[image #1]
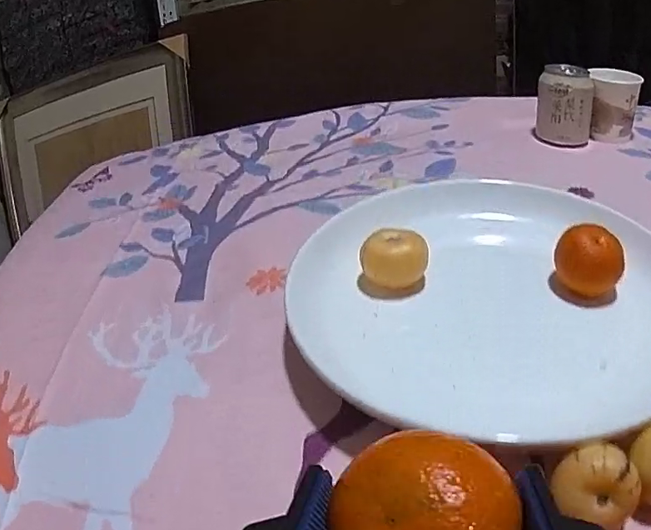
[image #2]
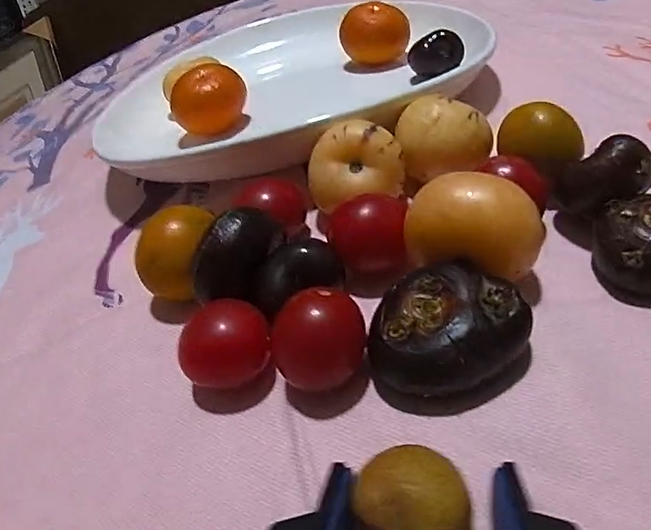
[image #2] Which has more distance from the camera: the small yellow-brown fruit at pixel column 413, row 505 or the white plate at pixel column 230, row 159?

The white plate.

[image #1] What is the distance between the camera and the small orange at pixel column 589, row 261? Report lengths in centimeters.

28.1 cm.

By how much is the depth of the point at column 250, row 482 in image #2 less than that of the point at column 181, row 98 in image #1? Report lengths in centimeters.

115.5 cm.

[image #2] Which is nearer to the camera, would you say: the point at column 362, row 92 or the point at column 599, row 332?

The point at column 599, row 332.

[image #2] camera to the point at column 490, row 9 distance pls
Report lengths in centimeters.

42.2 cm.

